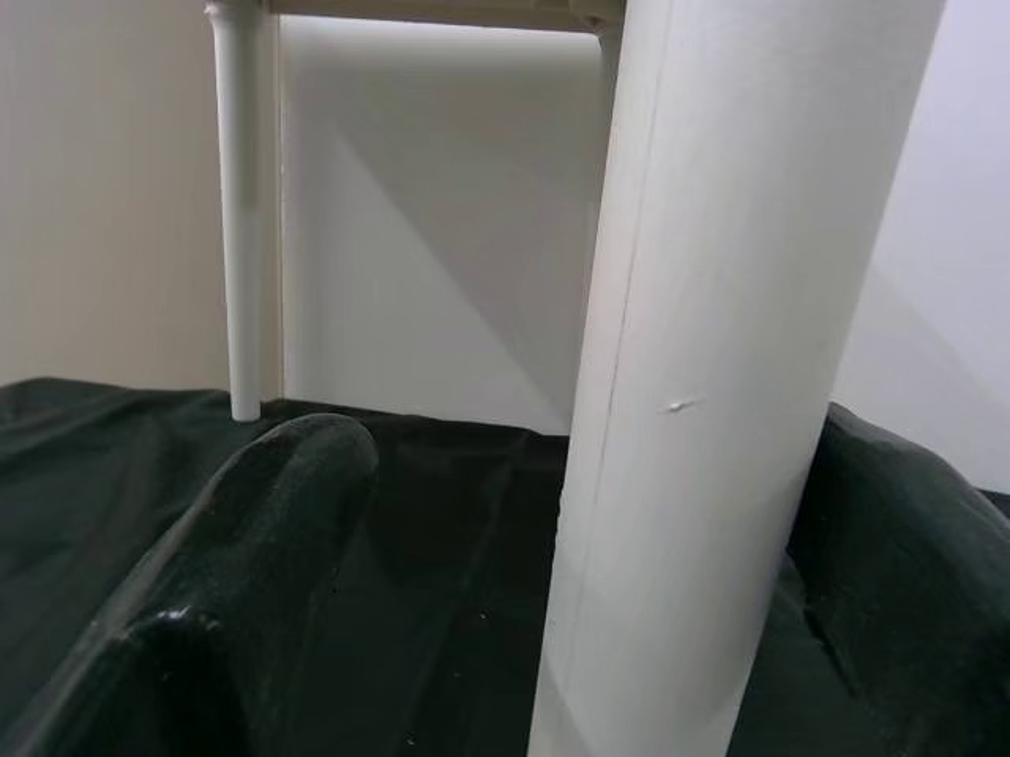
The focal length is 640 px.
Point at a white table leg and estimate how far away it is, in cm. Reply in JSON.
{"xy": [763, 114], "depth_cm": 6.4}
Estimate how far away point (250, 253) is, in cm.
59.0
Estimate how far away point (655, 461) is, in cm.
7.7
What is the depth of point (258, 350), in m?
0.616
